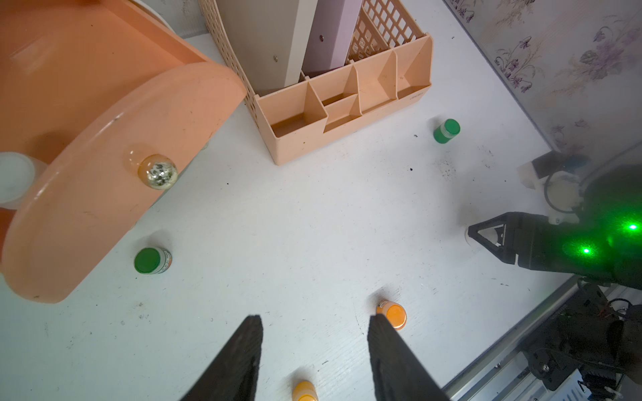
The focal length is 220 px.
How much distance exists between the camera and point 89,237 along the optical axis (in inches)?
5.70

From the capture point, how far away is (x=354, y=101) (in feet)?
1.245

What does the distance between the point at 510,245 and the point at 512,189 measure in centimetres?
20.0

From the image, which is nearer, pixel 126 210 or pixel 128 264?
pixel 126 210

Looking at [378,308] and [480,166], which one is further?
[480,166]

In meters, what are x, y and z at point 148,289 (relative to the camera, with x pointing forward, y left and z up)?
(0.316, 0.236, -0.120)

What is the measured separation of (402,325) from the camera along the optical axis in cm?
31.8

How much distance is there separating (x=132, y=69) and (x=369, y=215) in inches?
13.71

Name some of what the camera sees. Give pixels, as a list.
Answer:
- white paint can (14, 177)

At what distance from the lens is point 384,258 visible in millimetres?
376

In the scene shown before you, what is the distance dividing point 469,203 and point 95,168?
0.513 metres

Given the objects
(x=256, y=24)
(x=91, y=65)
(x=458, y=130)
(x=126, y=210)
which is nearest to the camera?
(x=126, y=210)

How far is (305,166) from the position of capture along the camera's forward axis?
1.304 feet

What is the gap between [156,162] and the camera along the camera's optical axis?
15.1 cm

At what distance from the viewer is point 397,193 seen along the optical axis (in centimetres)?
41.0

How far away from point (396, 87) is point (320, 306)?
0.367m

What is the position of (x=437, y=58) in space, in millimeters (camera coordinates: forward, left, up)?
(513, -275, 296)

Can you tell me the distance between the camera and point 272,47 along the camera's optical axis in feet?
0.996
